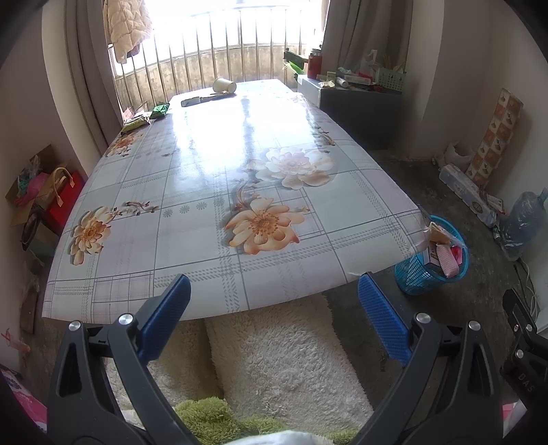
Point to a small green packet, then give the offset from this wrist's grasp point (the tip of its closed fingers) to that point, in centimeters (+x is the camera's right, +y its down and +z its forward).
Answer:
[160,108], offset (-34.7, -36.6, 37.5)

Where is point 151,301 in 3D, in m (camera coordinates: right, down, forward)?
(-0.057, 0.038, 0.079)

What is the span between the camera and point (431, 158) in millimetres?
1177

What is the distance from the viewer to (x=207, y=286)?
7.61 inches

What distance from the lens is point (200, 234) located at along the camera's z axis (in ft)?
0.77

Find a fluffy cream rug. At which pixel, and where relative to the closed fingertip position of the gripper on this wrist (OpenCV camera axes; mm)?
(281, 346), offset (5, 85, 40)

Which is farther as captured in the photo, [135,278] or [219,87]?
[219,87]

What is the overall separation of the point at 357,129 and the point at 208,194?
3.536ft

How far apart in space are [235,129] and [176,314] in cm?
39.8

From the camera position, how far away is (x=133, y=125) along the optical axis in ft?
1.53

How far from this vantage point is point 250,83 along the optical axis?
83.1 cm

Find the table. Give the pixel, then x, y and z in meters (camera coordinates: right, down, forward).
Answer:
[191, 192], at (-0.120, -0.037, 0.283)

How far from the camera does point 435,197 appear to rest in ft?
3.11

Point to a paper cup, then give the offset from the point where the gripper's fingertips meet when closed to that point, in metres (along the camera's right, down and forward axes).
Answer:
(224, 86), offset (-0.206, -0.567, 0.582)

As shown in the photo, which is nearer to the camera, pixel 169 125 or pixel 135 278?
pixel 135 278

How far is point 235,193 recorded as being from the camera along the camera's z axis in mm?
280

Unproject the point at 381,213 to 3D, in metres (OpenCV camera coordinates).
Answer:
(0.137, -0.006, 0.248)

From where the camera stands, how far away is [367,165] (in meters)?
0.32

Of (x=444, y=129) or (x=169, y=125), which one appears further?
(x=444, y=129)

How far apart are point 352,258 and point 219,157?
0.26m

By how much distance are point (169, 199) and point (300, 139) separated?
25.0 cm
